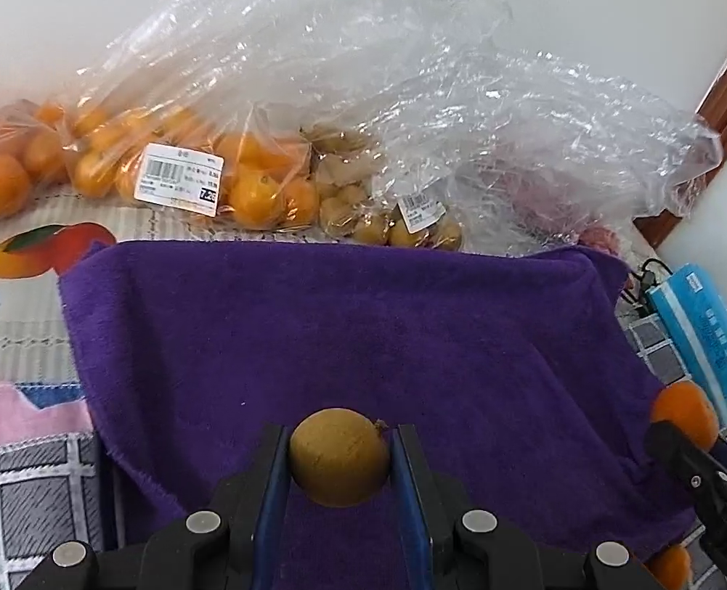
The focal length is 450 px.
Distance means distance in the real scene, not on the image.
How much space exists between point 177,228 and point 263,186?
5.9 centimetres

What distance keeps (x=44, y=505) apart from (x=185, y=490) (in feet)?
0.206

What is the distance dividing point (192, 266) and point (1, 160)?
16.1 centimetres

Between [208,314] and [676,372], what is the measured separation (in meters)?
0.382

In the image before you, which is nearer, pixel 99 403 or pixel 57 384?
pixel 99 403

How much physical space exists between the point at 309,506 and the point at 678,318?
0.378 m

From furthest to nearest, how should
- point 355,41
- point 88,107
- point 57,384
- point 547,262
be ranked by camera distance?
point 547,262 > point 355,41 > point 88,107 > point 57,384

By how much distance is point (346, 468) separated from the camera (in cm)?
10.1

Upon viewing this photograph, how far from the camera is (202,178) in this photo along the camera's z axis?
246 mm

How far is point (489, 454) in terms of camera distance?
221 millimetres

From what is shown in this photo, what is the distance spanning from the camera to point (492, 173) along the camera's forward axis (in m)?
0.286

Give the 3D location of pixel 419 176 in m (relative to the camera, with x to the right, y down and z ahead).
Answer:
(0.037, -0.077, 0.282)

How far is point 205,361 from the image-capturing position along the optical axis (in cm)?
20.0

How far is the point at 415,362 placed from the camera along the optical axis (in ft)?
0.803

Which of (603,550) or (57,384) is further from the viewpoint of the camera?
(57,384)

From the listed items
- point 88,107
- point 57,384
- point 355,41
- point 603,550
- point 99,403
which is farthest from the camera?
point 355,41

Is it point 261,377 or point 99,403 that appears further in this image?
point 261,377

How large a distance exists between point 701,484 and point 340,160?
0.280 metres

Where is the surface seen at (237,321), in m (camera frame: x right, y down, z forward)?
(-0.062, 0.013, 0.216)

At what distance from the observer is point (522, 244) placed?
336mm

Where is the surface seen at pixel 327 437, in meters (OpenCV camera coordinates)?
(-0.009, 0.034, 0.103)

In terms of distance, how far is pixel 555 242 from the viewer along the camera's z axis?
1.151 ft

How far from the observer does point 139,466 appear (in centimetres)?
13.8
